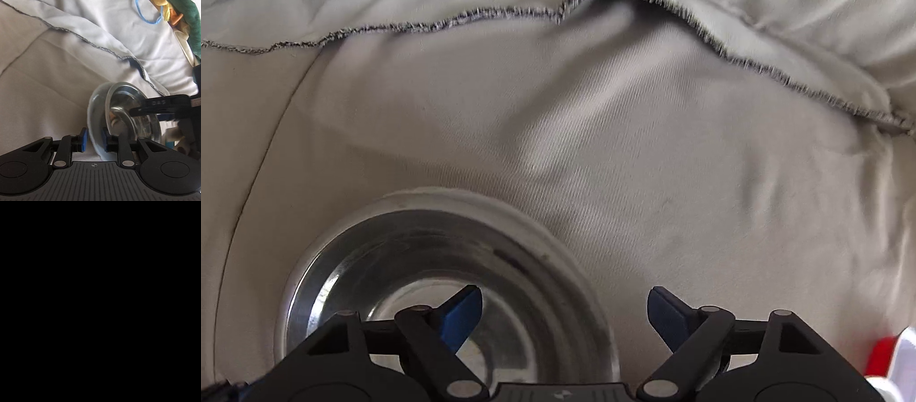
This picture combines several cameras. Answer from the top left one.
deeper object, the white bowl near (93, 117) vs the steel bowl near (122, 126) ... steel bowl
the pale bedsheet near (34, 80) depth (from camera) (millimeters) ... 182
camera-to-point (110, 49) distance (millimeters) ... 395
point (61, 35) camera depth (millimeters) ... 275
